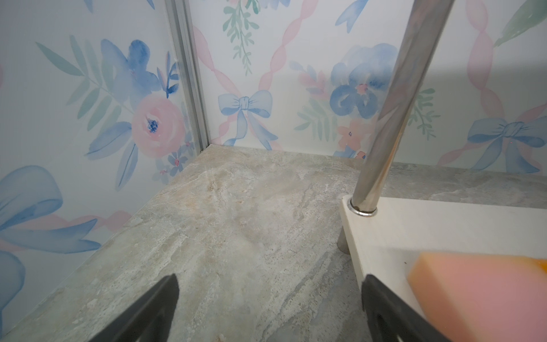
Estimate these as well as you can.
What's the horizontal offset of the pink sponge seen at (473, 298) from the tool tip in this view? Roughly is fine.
11 cm to the right.
